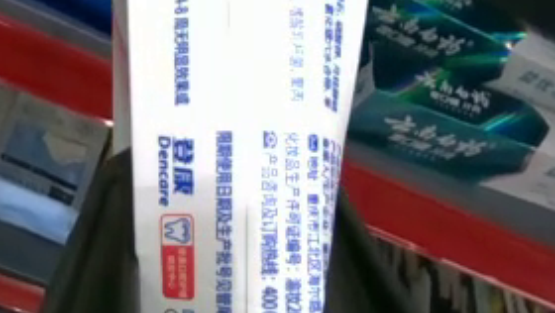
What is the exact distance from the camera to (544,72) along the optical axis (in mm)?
502

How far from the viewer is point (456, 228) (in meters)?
0.46

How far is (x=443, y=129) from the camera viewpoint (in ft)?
1.41

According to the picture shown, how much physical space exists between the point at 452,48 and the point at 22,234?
0.51m

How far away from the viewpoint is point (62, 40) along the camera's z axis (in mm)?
363

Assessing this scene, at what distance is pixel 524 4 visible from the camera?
2.133ft

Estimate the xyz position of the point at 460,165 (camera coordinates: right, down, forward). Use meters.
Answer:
(0.118, 0.007, 0.459)

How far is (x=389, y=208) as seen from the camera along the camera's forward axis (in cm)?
45.2

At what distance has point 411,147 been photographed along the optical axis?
0.45 meters

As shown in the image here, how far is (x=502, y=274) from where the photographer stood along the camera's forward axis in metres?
0.49

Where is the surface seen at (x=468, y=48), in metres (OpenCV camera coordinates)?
(0.128, -0.073, 0.483)

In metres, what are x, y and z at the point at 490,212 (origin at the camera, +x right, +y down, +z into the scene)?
(0.140, 0.039, 0.467)

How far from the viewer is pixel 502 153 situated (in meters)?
0.45
